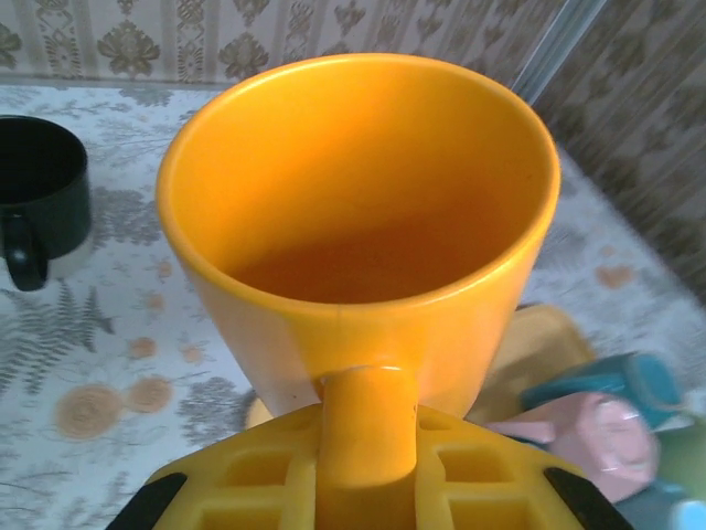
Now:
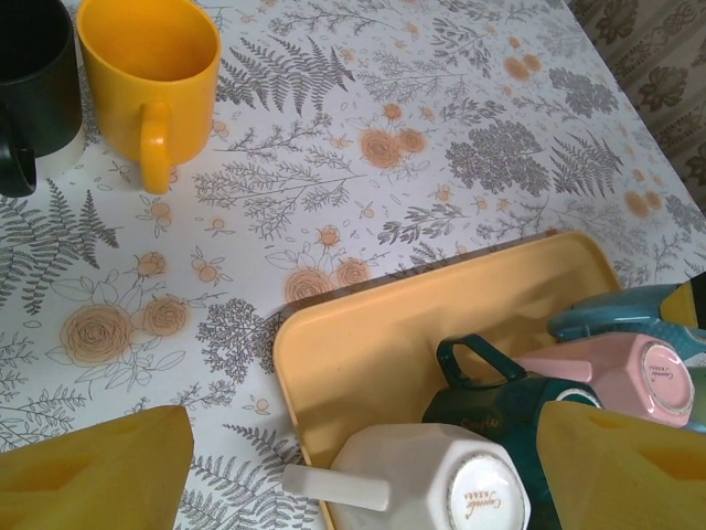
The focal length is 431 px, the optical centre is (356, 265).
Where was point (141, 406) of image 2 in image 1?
[121, 480]
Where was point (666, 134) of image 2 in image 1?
[634, 212]
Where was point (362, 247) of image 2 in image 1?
hidden
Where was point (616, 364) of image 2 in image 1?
[569, 423]
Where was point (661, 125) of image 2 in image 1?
[627, 204]
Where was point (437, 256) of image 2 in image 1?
hidden
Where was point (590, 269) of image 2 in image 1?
[564, 340]
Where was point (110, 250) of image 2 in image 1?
[107, 336]
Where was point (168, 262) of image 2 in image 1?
[157, 346]
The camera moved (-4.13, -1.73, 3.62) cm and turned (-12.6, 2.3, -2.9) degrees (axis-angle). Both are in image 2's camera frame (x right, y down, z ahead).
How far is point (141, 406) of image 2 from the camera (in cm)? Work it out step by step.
Match in image 1: (121, 480)
Lens distortion: small
With the camera's turn undone = (121, 480) rotated by (12.6, -2.3, 2.9) degrees = (109, 364)
Disparity in y = 364 − 406 = -42 px
Pixels from centre = 364 − 265 = 99 px
Depth = (focal length × move down − pixels from centre × move ahead) ÷ disparity = (431 × (-1.73) − 99 × 3.62) ÷ (-42) = (-745.63 − 358.38) ÷ (-42) = -1104.01 ÷ (-42) = 26.3 cm
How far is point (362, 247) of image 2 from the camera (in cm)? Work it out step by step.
Match in image 1: hidden, so can't triangulate
Depth ≈ 37.4 cm
